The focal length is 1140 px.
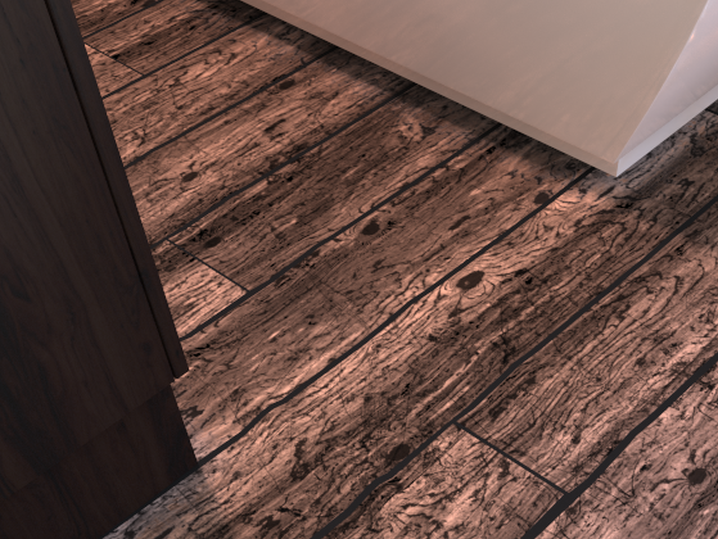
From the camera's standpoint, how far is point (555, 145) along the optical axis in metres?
2.02

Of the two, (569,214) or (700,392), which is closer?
(700,392)

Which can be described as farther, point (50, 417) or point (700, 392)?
point (700, 392)

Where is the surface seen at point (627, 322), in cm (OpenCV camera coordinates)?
(41, 8, 173)

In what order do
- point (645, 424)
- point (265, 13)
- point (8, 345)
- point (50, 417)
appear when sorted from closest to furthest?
point (8, 345) → point (50, 417) → point (645, 424) → point (265, 13)

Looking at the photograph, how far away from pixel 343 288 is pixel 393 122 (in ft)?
1.49

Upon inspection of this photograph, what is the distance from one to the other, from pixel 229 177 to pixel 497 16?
557 millimetres

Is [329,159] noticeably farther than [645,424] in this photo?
Yes

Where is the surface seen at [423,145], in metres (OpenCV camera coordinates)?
(0.12, -0.23, 2.09)

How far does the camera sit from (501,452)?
5.15 ft

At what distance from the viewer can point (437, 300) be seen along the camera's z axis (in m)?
1.79

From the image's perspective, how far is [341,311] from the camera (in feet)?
5.87

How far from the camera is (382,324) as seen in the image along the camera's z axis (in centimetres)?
176

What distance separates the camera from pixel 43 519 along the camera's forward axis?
140cm

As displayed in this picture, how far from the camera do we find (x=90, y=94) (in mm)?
1090

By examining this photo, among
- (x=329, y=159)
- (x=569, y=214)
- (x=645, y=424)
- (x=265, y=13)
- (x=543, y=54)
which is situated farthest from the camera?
(x=265, y=13)

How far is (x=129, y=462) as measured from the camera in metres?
1.47

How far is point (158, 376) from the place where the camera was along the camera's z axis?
1391 millimetres

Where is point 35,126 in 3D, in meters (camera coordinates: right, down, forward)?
(-0.29, -0.13, 1.06)

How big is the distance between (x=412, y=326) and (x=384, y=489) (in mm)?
307

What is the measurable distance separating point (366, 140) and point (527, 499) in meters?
0.84

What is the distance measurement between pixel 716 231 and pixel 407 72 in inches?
26.4

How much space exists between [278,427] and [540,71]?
2.34 ft
